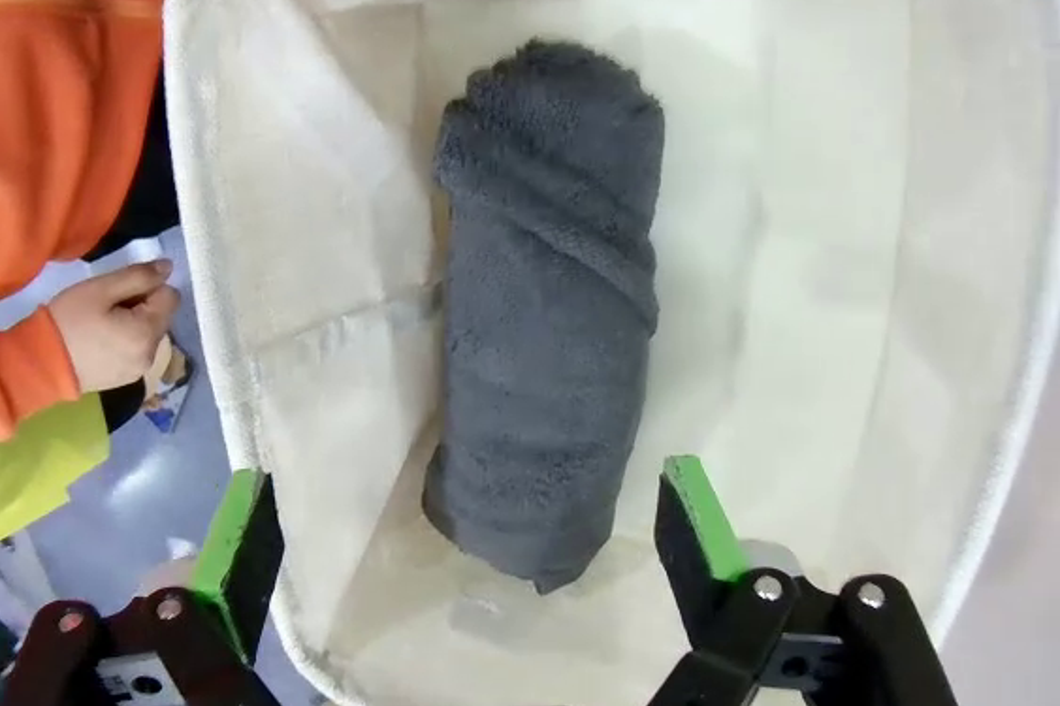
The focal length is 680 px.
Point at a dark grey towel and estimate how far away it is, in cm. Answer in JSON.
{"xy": [545, 309], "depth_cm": 21.1}
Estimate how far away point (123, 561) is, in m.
2.032
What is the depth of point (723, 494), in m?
0.283
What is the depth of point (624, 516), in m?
0.308
